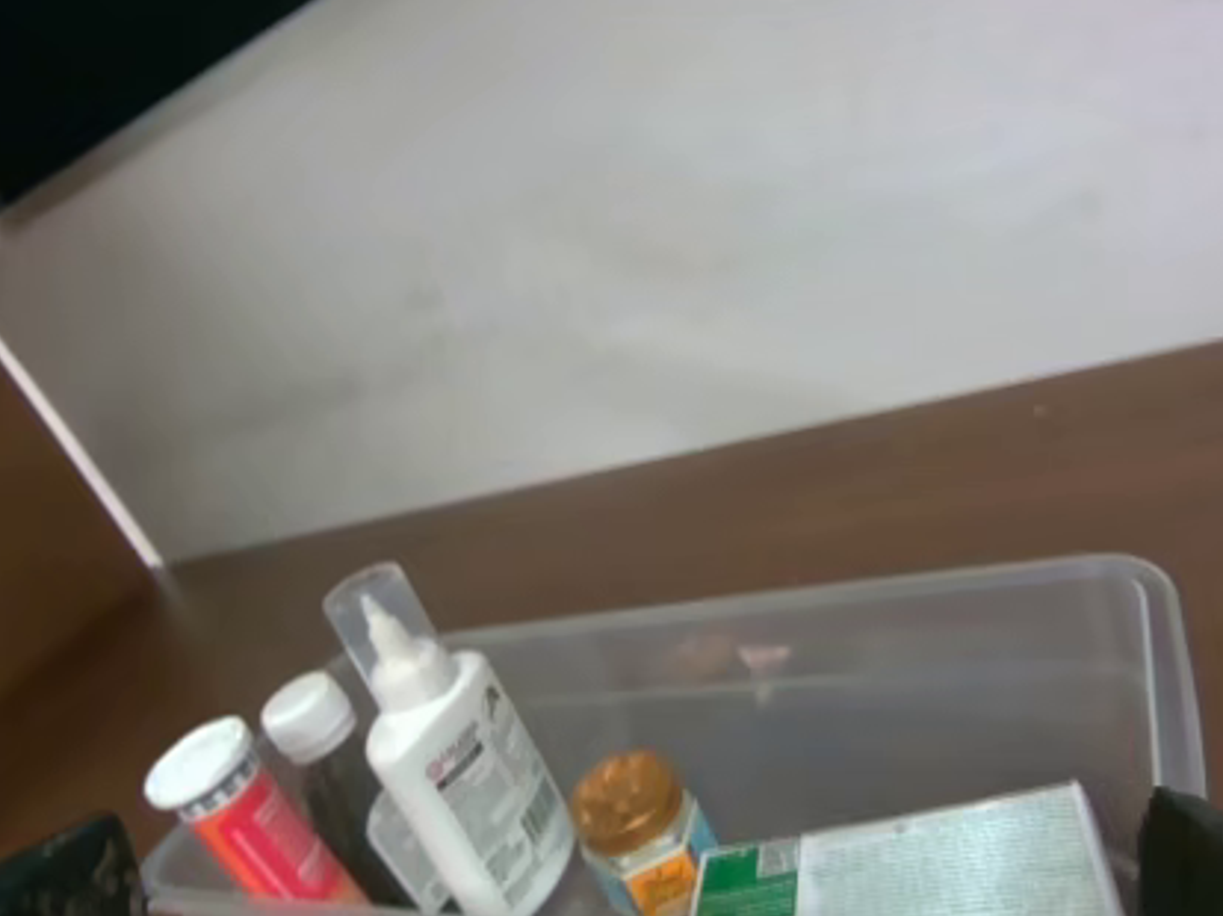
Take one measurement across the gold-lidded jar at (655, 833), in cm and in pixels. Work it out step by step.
Real size ≈ 4.0 cm
Edges: (591, 865), (697, 813)
Size in pixels = √((697 - 591)² + (865 - 813)²) = 118 px
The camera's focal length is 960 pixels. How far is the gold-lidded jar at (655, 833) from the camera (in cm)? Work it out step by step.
Distance from the camera = focal length · real size / size in pixels = 960 · 4.0 / 118 = 32.5 cm
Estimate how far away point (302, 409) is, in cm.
86.2
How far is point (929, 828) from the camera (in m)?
0.288
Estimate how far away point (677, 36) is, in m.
0.571
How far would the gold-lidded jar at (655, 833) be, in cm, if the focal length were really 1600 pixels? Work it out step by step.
Distance from the camera = focal length · real size / size in pixels = 1600 · 4.0 / 118 = 54.2 cm
